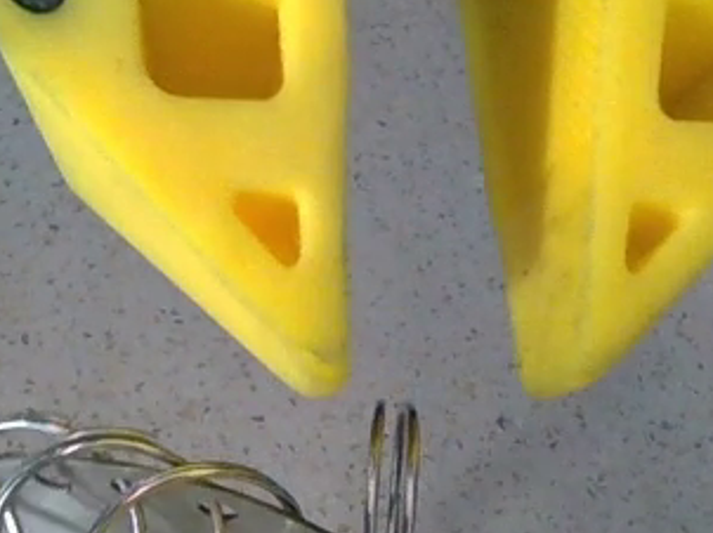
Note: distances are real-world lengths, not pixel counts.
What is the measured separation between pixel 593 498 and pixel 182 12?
0.999ft

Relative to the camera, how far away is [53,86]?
6.7 centimetres

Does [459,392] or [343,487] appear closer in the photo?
[343,487]

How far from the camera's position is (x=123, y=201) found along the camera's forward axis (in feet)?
0.23

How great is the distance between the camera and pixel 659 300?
0.08m

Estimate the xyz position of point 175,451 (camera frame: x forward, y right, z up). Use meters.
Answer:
(0.302, -0.059, -0.061)

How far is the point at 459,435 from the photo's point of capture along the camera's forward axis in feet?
1.11

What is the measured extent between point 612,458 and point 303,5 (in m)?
0.32

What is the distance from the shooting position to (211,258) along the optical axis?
6.9 centimetres

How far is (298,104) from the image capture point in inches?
2.72

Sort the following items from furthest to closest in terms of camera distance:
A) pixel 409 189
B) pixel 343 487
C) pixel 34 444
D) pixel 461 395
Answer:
1. pixel 409 189
2. pixel 461 395
3. pixel 343 487
4. pixel 34 444

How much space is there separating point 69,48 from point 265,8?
0.049 ft

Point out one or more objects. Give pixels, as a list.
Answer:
- keyring (400,468)

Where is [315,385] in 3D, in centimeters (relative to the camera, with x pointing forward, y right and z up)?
(7.5, -0.3, -1.0)

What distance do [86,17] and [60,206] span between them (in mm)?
293

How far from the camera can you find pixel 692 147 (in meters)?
0.07

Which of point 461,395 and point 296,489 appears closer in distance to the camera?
point 296,489

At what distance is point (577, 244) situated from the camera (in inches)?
3.02
